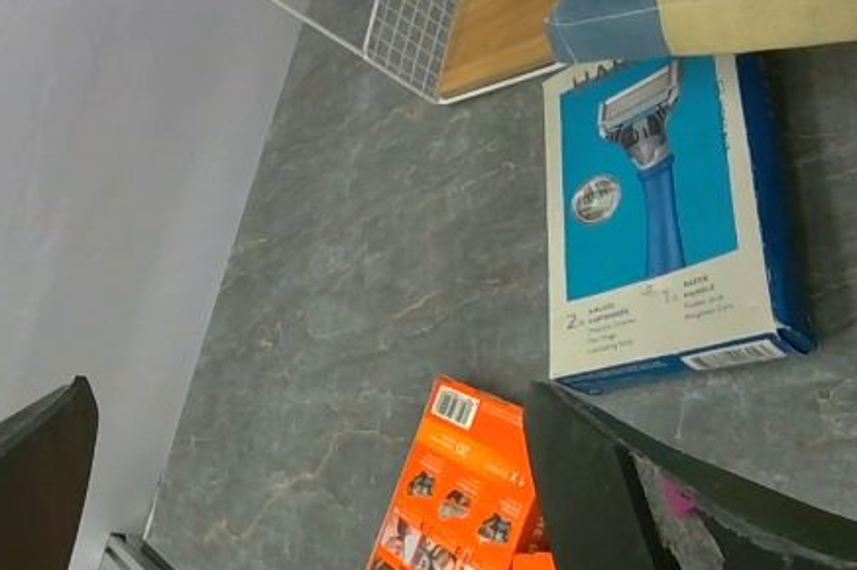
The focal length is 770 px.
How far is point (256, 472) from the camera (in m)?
0.65
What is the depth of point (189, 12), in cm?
85.8
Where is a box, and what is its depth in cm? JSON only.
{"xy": [673, 278], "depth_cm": 35.2}
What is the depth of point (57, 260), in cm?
79.9
